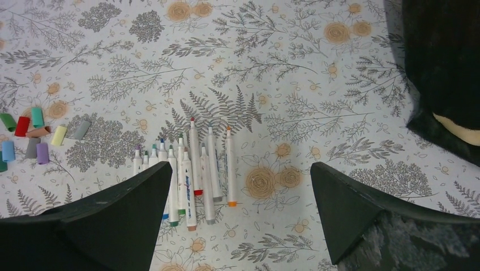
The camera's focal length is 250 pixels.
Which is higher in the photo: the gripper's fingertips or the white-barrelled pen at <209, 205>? The gripper's fingertips.
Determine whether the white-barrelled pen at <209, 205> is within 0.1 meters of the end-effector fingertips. Nope.
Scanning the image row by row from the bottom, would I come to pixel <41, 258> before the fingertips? Yep.
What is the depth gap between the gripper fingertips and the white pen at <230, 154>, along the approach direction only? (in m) 0.117 meters.
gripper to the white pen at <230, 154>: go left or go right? Left.
